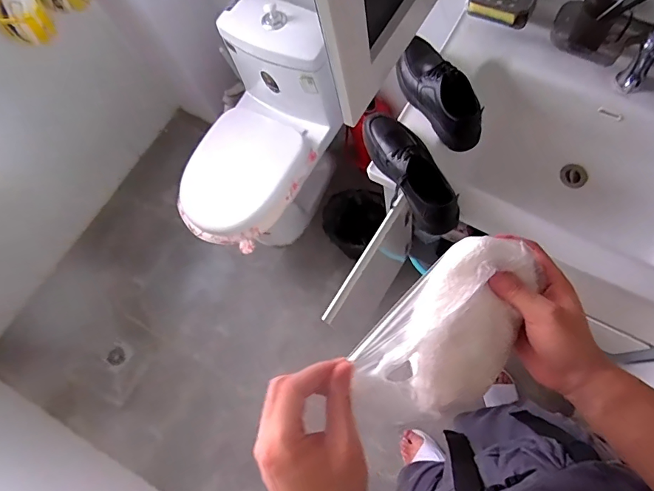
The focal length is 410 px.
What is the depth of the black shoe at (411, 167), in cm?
76.1
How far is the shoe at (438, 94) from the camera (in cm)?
82.1
